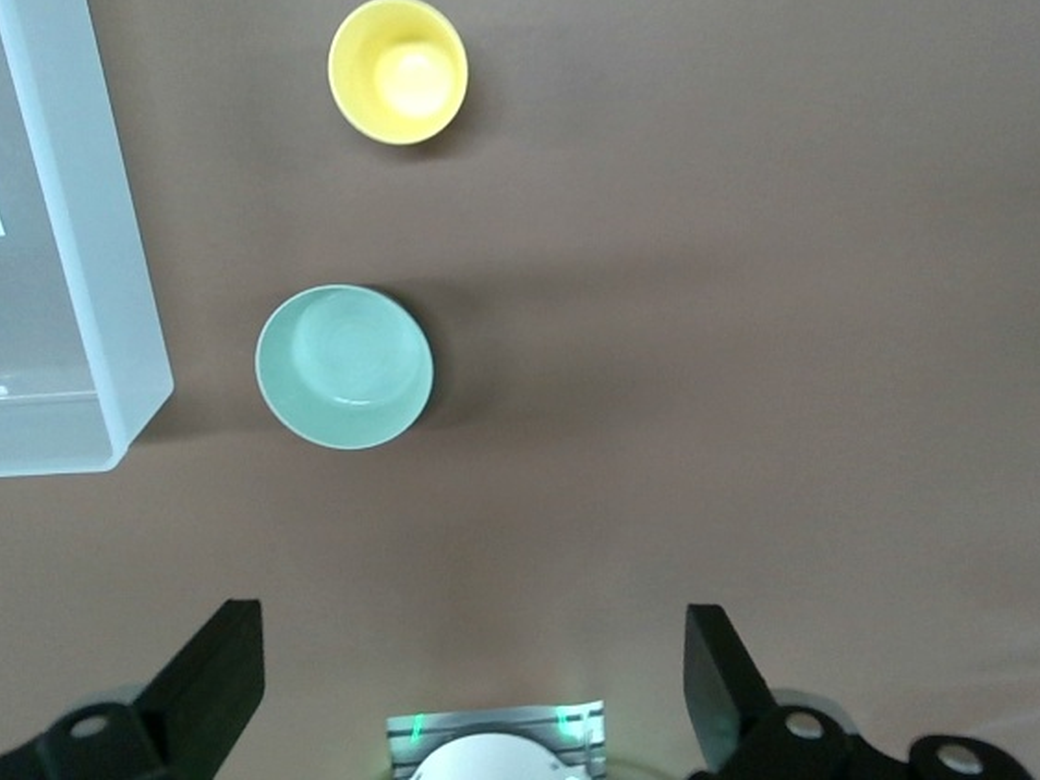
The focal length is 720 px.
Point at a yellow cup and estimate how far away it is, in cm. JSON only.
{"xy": [396, 54], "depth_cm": 45.8}
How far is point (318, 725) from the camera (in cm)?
66.8
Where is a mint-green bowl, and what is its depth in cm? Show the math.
Position in the image: (342, 355)
Edge pixels: (282, 304), (405, 427)
Size in the image = √((405 - 282)² + (427 - 304)²) = 174 px
Physical size ≈ 12.5 cm
Depth = focal length · physical size / size in the image = 720 · 12.5 / 174 = 51.7 cm
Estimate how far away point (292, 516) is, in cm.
58.8
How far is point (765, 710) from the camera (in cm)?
11.2
